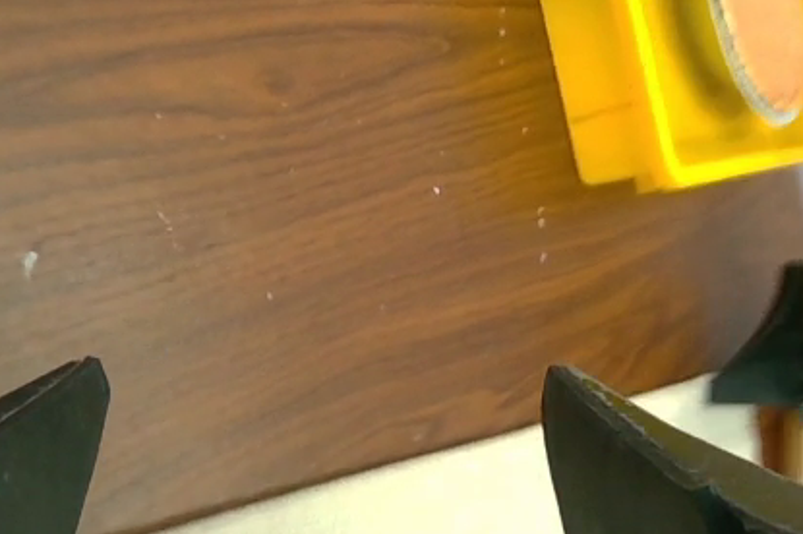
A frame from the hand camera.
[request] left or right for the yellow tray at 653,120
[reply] Right.
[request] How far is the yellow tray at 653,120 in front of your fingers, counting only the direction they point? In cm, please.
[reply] Approximately 22.7 cm.
